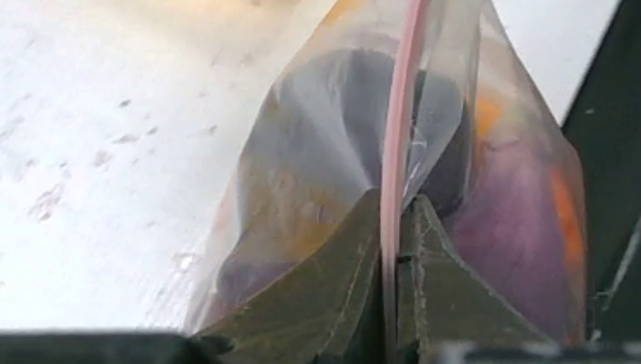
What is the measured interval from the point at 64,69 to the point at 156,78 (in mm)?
50

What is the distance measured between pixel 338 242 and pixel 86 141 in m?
0.33

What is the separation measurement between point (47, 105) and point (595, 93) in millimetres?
313

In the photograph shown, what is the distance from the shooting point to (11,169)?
0.42 metres

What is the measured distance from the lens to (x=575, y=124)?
0.42 m

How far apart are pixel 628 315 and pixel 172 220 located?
9.97 inches

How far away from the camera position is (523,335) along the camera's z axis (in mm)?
79

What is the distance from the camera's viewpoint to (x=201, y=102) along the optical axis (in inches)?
16.78

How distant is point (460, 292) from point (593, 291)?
0.34m

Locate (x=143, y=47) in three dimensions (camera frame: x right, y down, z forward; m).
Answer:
(-0.099, -0.077, 0.434)

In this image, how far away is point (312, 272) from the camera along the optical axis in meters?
0.10

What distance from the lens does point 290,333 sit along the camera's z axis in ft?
0.27

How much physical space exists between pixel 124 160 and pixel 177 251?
58mm

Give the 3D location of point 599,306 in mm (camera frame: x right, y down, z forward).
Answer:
(154, 69, 398)

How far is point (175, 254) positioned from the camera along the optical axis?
0.41 metres

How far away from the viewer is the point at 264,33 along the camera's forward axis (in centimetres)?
43.7

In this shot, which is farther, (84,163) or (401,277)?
(84,163)

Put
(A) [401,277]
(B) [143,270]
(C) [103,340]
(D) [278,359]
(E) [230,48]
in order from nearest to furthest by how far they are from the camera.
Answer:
(C) [103,340] < (D) [278,359] < (A) [401,277] < (B) [143,270] < (E) [230,48]

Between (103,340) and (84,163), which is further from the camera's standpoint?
(84,163)

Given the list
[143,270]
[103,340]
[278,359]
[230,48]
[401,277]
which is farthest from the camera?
[230,48]

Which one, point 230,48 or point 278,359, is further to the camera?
point 230,48

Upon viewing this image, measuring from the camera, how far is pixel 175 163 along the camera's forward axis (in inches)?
16.46

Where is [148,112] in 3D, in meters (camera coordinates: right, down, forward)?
(-0.093, -0.039, 0.424)
